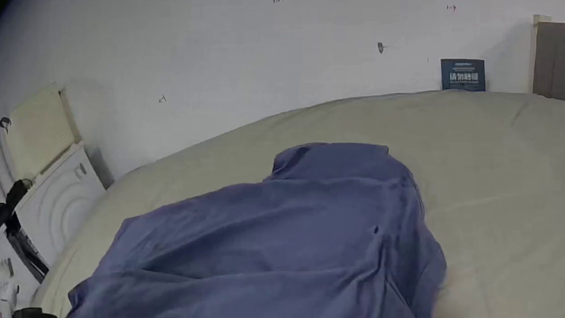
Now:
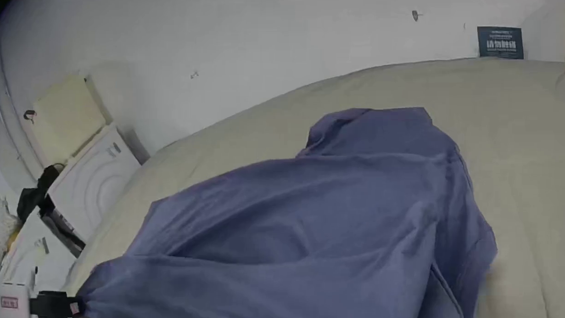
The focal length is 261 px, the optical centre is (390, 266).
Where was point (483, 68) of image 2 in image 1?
[445, 101]
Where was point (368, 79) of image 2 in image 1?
[331, 112]
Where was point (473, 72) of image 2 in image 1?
[435, 107]
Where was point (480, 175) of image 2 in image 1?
[437, 218]
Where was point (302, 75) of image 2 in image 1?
[268, 105]
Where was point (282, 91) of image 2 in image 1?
[247, 120]
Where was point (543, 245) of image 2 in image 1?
[501, 289]
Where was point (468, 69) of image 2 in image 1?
[430, 103]
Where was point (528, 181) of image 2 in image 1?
[486, 222]
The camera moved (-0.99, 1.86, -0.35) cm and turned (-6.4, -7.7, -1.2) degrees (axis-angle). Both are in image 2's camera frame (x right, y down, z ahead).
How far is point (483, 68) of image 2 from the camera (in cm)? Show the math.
In image 1: (445, 101)
Lens distortion: too large to triangulate
Depth ≈ 56.9 cm
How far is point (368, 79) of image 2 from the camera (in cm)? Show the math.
In image 1: (331, 112)
Lens distortion: too large to triangulate
Depth ≈ 64.5 cm
